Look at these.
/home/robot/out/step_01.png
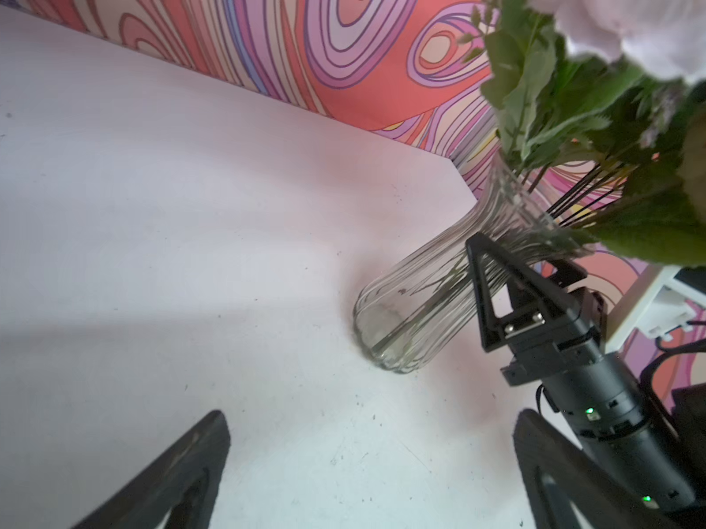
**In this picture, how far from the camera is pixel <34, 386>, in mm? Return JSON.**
{"answer_mm": 194}

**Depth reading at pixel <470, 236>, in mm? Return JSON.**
{"answer_mm": 243}

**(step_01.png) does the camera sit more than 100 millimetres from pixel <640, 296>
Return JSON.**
{"answer": true}

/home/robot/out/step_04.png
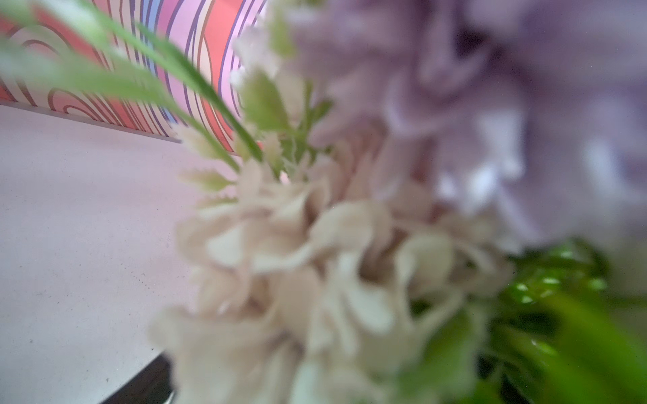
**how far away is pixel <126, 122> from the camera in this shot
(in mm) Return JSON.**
{"answer_mm": 426}

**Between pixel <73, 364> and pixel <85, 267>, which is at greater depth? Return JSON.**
{"answer": "pixel <85, 267>"}

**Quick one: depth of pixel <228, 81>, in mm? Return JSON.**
{"answer_mm": 472}

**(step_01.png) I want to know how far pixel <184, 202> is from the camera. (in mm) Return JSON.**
{"answer_mm": 313}

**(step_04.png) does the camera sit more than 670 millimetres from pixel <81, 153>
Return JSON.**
{"answer": false}

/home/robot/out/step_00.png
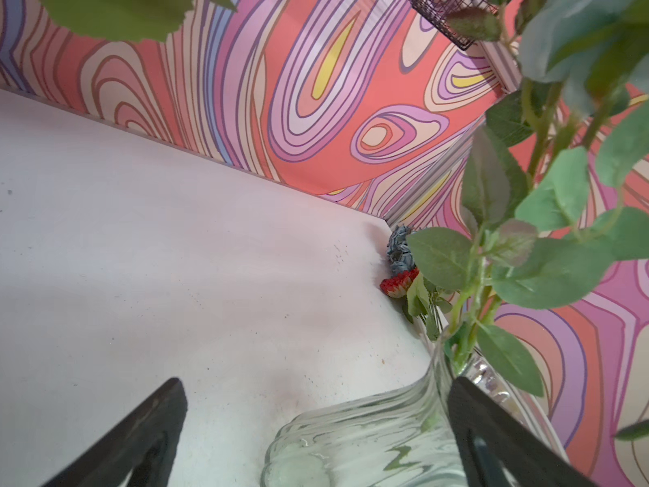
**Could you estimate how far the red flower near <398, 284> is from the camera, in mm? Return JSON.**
{"answer_mm": 563}

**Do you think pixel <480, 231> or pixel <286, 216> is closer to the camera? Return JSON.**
{"answer": "pixel <480, 231>"}

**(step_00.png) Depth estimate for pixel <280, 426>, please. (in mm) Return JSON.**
{"answer_mm": 288}

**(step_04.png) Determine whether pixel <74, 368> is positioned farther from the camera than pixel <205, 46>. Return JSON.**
{"answer": false}

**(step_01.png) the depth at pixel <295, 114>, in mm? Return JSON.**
{"answer_mm": 518}

